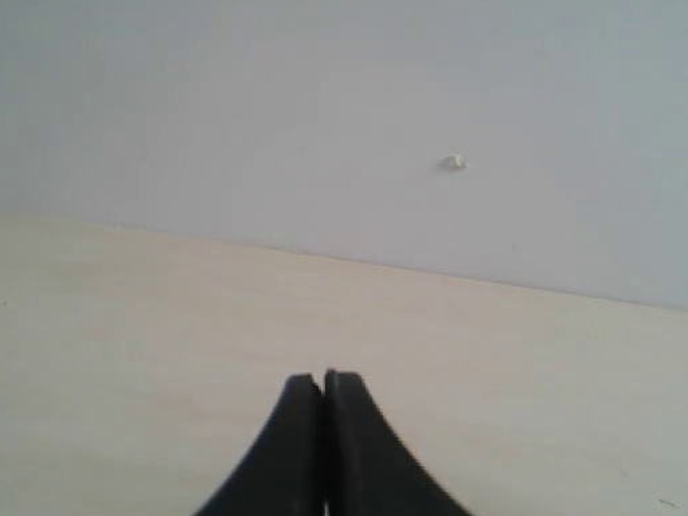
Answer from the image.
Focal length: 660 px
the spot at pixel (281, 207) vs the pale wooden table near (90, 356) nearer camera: The pale wooden table near (90, 356)
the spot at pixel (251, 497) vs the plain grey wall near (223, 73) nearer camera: The spot at pixel (251, 497)
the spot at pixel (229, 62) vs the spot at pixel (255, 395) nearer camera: The spot at pixel (255, 395)
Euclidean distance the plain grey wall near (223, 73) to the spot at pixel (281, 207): 14.8 cm
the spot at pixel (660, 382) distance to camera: 60.3 cm
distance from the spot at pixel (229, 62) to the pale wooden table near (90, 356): 29.3 cm
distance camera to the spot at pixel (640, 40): 59.5 cm
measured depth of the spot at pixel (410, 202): 67.9 cm
